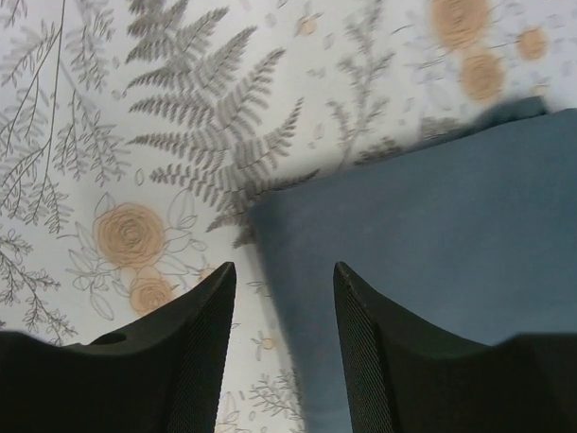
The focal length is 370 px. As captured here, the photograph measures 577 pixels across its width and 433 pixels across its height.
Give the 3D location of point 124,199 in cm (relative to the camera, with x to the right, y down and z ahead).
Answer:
(-9.5, -1.0, 21.5)

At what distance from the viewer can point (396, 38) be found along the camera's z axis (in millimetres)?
221

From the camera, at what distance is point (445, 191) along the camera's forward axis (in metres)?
0.22

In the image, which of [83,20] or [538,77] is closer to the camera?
[83,20]

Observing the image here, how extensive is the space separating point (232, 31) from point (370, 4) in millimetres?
81

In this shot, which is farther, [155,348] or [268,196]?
[268,196]

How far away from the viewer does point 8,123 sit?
0.648 ft

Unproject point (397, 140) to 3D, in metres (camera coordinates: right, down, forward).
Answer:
(0.069, -0.048, 0.234)

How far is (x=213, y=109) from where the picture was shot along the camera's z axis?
0.21 m

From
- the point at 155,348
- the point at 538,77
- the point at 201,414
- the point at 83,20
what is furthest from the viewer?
the point at 538,77

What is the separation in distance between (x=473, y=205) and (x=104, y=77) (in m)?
0.22

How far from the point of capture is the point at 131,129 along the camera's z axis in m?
0.21

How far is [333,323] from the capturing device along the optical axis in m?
0.22

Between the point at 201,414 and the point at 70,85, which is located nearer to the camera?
the point at 201,414

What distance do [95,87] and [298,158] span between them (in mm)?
119

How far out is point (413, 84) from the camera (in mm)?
229

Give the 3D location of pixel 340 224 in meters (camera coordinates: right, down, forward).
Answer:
(0.029, 0.005, 0.210)

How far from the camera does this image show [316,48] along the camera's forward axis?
21.5 centimetres

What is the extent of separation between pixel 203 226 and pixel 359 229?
93 mm

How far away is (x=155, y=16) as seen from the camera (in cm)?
19.8

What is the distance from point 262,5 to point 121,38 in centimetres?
7.8

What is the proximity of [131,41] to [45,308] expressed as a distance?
0.537 feet

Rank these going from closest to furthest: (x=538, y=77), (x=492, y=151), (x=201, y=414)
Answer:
(x=201, y=414) → (x=492, y=151) → (x=538, y=77)
